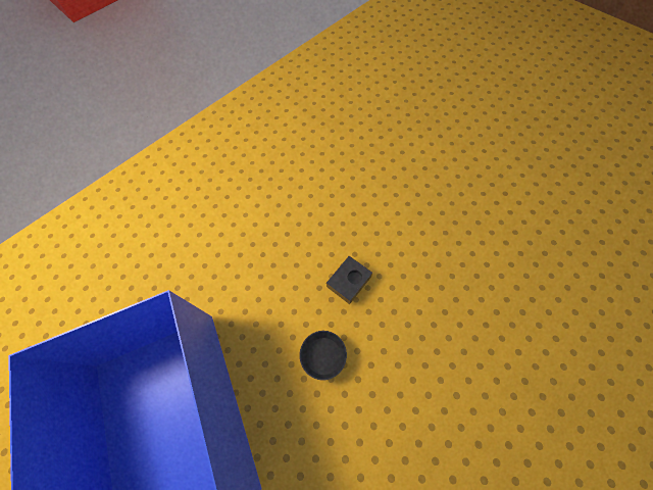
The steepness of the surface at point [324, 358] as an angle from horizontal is 0°.
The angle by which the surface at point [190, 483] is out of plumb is 90°.
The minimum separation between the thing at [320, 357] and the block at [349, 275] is 2 inches.
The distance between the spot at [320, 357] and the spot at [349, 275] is 5 inches.
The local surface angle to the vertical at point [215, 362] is 0°.
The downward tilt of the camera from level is 65°.
